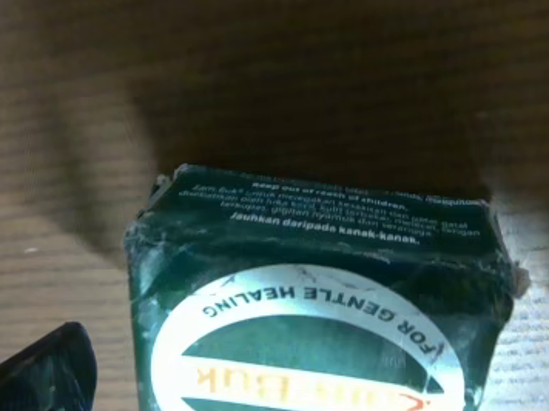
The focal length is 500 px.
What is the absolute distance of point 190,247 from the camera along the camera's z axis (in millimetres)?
81

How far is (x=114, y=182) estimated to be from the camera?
0.108 m

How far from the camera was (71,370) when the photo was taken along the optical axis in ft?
0.313

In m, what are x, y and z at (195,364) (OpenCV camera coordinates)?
(-0.014, 0.028, 0.092)

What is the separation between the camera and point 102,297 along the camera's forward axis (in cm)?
12.3

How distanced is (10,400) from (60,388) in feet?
0.048

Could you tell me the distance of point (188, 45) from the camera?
9.2 cm

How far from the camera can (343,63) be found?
3.49 inches

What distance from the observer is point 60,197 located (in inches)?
4.42

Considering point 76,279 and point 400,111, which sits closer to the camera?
point 400,111

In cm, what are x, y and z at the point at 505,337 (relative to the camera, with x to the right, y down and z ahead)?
(5.1, 2.9, 10.9)

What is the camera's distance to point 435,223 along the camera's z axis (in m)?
0.084

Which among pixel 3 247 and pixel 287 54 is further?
pixel 3 247

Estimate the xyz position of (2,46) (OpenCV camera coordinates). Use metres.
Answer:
(-0.052, -0.031, 0.099)

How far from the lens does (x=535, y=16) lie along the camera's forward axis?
3.11 inches

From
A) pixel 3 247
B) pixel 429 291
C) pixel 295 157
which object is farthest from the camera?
pixel 3 247

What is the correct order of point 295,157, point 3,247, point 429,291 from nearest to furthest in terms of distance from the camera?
1. point 429,291
2. point 295,157
3. point 3,247

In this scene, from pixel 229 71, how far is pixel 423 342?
0.059m

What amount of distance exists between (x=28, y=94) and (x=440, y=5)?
8.1cm

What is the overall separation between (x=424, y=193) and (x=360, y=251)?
27 millimetres

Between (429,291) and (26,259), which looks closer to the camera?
(429,291)

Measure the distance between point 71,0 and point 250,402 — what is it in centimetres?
8.1
